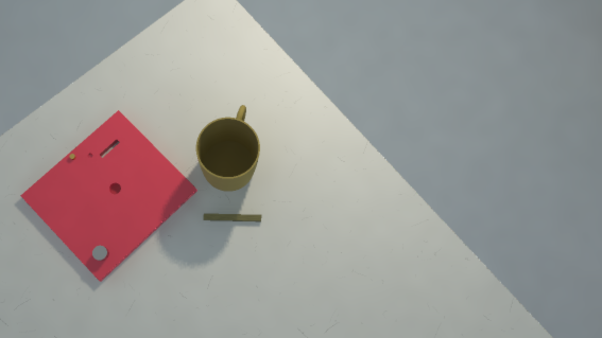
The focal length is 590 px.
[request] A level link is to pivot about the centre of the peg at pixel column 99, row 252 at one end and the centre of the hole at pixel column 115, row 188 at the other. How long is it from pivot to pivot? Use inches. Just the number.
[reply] 4.3
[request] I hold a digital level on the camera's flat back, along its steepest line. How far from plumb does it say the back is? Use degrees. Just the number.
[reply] 75
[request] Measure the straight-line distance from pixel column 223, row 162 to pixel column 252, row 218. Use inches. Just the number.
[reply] 4.3
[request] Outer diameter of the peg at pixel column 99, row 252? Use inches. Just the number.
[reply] 0.9
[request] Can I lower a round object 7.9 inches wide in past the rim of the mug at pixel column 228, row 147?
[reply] no
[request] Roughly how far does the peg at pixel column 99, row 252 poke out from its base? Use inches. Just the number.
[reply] 0.7
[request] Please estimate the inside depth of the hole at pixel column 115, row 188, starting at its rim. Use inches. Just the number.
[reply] 0.5
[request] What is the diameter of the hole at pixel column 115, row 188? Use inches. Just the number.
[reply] 0.8
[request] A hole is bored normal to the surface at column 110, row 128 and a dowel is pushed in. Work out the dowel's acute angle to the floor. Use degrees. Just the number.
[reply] 90
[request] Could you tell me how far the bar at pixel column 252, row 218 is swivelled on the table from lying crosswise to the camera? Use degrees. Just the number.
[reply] 0
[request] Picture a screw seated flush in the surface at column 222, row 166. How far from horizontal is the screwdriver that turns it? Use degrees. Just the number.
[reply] 90
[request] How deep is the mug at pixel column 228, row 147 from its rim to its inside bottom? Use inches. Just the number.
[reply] 4.4
